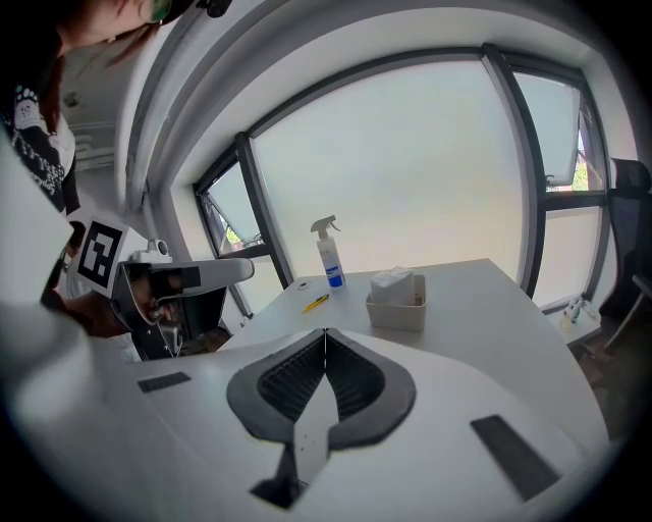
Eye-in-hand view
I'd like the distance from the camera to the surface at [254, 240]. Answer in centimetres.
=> 126.7 cm
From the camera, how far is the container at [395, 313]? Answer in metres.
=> 0.280 m
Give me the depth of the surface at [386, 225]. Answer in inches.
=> 32.0 in
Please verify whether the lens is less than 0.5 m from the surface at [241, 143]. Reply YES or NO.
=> NO
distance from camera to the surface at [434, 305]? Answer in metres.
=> 0.316 m
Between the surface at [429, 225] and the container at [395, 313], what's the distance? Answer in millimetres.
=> 657 mm
